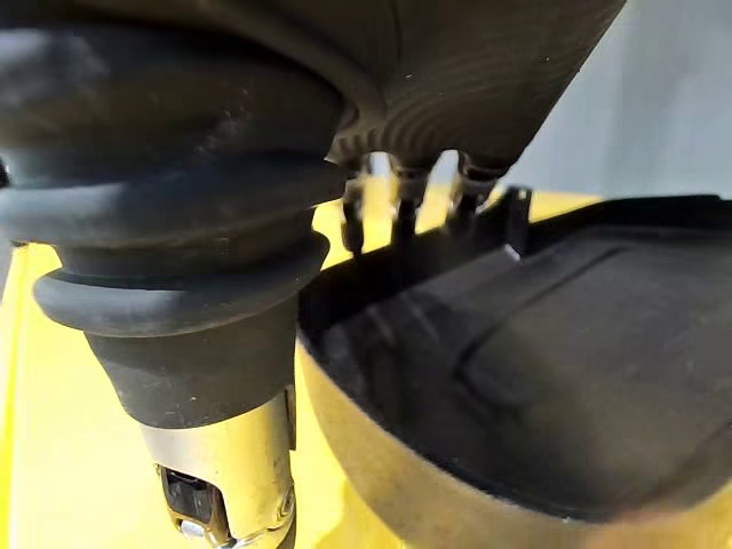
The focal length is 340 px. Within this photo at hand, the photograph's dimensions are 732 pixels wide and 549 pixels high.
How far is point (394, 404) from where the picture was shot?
0.135 metres

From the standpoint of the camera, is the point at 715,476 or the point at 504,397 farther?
the point at 504,397

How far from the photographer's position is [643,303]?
170mm

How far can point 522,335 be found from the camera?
16.5 centimetres

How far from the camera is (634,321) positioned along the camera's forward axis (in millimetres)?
162

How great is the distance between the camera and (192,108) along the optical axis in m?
0.044

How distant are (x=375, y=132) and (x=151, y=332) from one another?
0.073 metres

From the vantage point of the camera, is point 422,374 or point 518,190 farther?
point 518,190

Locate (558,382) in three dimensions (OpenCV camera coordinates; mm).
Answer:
(82, 38, 141)

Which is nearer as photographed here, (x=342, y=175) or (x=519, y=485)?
(x=342, y=175)

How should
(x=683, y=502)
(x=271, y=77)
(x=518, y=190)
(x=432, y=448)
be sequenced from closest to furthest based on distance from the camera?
(x=271, y=77) → (x=683, y=502) → (x=432, y=448) → (x=518, y=190)

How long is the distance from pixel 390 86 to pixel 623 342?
15.4 cm

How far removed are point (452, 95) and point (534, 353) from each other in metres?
0.123

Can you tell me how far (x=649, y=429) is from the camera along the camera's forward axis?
117 millimetres

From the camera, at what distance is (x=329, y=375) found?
120mm

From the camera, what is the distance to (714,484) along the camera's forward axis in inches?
3.35

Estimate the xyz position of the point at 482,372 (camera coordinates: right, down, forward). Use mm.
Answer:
(54, 36, 149)

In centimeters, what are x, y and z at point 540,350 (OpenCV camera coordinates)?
(8.2, 2.8, 15.5)

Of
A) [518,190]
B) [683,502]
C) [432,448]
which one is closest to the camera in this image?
[683,502]

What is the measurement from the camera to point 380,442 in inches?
3.62

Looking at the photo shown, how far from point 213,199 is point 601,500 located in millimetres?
129

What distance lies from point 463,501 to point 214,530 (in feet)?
0.186

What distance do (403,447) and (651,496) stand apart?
0.070 metres
